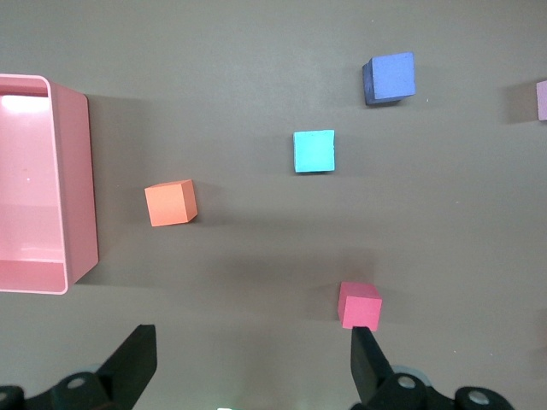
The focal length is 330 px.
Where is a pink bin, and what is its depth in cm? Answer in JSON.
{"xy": [48, 226], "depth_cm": 59.0}
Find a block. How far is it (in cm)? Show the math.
Pixel: (169, 200)
Edges: (148, 207), (195, 199)
Size in the image = sqrt((195 - 148)^2 + (207 - 199)^2) = 48 px
Actual size: about 7.7 cm
Distance from the camera = focal length * actual size / size in the image = 330 * 7.7 / 48 = 52.9 cm
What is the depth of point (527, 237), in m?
0.570
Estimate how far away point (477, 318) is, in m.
0.602
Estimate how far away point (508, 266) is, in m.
0.581
